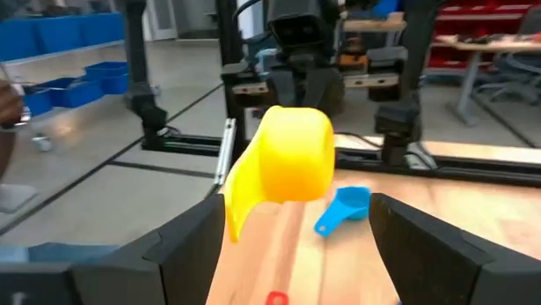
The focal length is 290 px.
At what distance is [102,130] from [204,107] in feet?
3.703

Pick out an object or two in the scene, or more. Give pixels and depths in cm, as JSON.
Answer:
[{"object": "yellow cup", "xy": [288, 159], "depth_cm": 16.9}]

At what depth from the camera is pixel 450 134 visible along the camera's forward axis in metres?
2.569

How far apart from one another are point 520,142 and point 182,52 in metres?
5.420

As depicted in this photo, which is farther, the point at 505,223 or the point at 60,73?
the point at 60,73

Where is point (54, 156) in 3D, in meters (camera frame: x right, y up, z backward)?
(-1.946, -0.036, -2.527)

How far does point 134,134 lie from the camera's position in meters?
2.930

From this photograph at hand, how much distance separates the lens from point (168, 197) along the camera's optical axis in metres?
1.944

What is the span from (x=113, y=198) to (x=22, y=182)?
2.872 feet

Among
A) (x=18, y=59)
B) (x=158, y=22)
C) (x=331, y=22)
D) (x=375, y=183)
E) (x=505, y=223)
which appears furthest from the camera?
(x=158, y=22)

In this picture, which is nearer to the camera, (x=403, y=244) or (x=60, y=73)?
(x=403, y=244)

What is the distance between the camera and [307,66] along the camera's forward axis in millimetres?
274

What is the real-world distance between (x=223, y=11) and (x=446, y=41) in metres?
2.965

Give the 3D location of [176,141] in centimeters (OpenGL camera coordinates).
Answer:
(-25.2, 2.9, -76.0)

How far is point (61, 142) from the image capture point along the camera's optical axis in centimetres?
278.5

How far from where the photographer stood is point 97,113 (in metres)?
3.508

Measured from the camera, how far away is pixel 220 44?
575 millimetres

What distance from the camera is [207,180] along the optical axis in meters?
2.138
